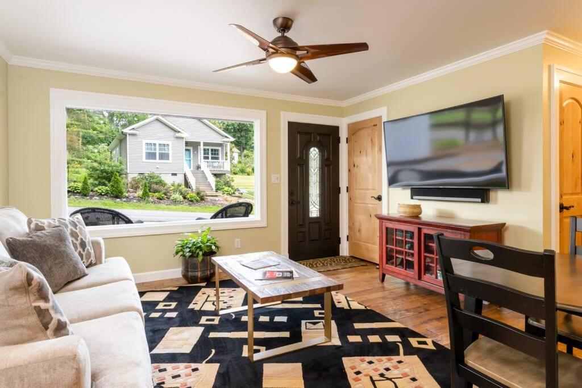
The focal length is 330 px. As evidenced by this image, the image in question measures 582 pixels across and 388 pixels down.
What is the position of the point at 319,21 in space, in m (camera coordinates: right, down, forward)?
(0.22, -1.35, 2.55)

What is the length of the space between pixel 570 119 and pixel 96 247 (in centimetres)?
442

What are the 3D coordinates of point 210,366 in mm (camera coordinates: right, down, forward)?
(-507, 1079, 2049)

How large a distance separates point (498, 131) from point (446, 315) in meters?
1.72

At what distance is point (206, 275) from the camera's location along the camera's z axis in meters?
3.76

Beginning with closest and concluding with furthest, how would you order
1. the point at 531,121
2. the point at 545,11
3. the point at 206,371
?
1. the point at 206,371
2. the point at 545,11
3. the point at 531,121

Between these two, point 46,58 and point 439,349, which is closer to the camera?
point 439,349

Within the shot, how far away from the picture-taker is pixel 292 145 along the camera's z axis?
189 inches

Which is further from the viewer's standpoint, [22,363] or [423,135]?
[423,135]

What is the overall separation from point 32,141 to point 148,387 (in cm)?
327

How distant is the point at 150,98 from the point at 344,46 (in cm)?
261

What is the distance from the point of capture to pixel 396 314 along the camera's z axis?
2.85 metres

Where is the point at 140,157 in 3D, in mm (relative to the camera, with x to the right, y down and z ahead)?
(-2482, -610, 5398)

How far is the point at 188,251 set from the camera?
12.2ft

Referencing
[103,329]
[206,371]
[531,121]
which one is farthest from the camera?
[531,121]

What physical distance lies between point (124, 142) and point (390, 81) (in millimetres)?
4096

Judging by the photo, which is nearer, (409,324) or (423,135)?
(409,324)

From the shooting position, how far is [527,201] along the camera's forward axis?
2.91 meters

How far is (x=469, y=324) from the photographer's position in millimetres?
1247

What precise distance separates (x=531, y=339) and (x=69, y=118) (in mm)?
5702

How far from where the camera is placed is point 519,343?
42.8 inches

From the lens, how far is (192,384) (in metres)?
1.85

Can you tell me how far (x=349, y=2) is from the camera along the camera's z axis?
2291 millimetres
